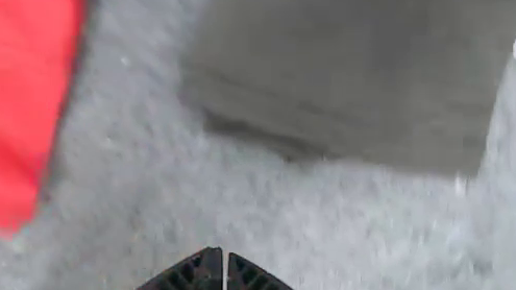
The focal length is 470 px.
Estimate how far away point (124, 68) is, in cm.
23.5
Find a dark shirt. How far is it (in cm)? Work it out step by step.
Location: (371, 40)
Edge pixels: (186, 55), (511, 55)
Apparent size = 511 - 186 = 325 px
True size ~ 15.5 cm
Depth = focal length * true size / apparent size = 470 * 15.5 / 325 = 22.4 cm
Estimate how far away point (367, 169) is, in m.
0.270
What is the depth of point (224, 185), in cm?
25.8
